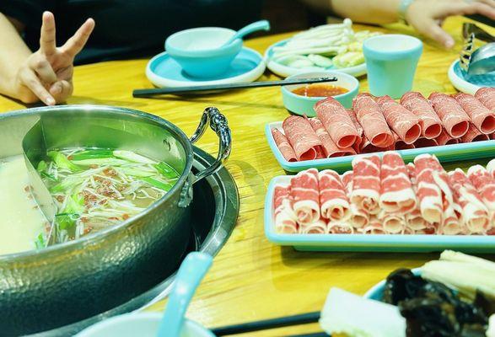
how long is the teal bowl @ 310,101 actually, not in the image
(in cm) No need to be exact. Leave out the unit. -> 9
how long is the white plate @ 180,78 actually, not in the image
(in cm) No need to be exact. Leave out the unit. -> 16
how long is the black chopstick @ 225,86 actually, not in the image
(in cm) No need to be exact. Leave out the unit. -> 25
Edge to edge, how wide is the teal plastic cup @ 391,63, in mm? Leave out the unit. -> 73
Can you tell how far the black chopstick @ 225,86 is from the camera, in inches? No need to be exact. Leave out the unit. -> 41
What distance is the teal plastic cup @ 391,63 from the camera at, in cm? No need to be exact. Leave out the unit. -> 96
